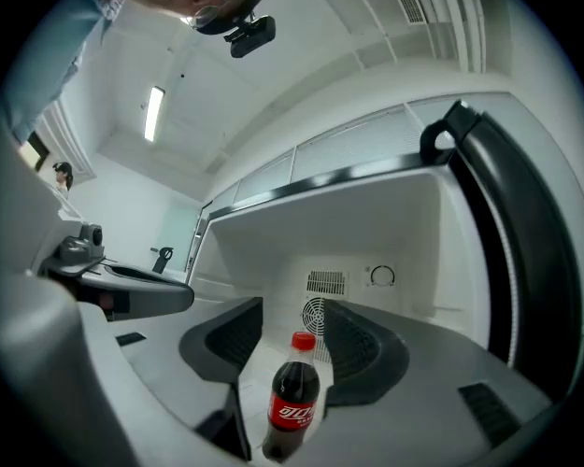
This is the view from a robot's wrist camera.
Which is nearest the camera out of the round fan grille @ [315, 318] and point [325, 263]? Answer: the round fan grille @ [315, 318]
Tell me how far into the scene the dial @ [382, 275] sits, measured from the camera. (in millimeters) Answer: 250 mm
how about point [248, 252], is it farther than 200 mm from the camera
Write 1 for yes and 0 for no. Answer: 1
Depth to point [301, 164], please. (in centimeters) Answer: 122.4 cm
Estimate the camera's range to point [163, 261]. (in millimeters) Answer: 1213 mm
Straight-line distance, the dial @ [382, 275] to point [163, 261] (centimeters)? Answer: 186.3 cm
